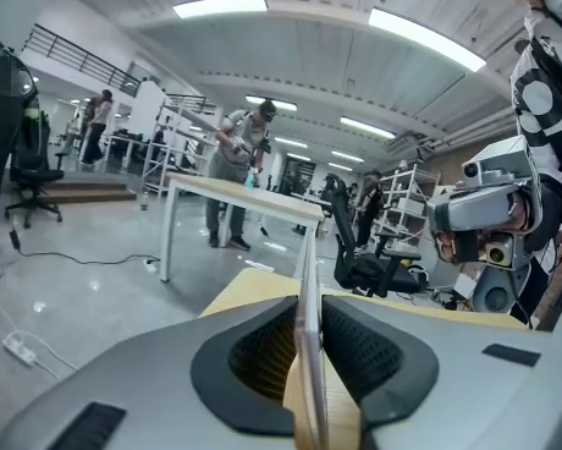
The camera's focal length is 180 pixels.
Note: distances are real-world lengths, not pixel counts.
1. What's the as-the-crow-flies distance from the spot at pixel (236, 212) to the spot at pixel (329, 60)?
Approx. 254 cm.
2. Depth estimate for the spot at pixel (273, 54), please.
Approx. 225 cm.
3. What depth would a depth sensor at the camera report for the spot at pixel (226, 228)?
Approx. 209 cm.
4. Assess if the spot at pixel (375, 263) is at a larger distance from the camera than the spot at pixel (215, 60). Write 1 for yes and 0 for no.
0
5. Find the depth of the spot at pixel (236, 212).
Approx. 212 cm.
